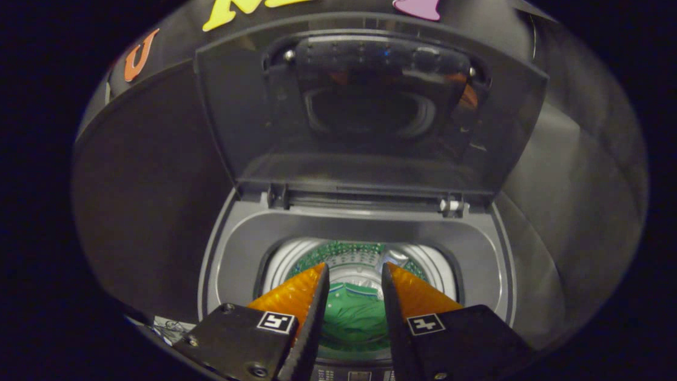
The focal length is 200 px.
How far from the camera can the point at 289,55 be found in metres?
0.124

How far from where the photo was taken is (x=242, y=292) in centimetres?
20.0

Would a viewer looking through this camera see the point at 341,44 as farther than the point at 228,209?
No

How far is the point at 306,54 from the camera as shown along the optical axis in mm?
122

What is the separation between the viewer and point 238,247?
0.222m

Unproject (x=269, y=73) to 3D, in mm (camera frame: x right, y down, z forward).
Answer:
(-68, -122, 140)

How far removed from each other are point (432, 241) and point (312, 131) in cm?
22.9

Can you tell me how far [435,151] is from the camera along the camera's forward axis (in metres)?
0.183

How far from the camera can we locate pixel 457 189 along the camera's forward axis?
21.0 cm

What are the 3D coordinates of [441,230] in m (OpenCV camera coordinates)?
(0.135, 0.062, 0.228)

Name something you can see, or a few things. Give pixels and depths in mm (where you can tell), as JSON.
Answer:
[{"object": "grey top-loading washing machine", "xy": [508, 284], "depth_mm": 135}, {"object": "pale striped collar", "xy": [355, 290]}]

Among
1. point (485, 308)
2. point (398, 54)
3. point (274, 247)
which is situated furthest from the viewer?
point (274, 247)

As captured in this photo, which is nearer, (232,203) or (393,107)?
(393,107)

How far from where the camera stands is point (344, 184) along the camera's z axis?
0.746ft

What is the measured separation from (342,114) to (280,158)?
8.9 centimetres

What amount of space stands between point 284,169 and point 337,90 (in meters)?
0.118

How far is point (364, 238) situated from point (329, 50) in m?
0.259

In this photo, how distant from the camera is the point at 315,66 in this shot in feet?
0.432
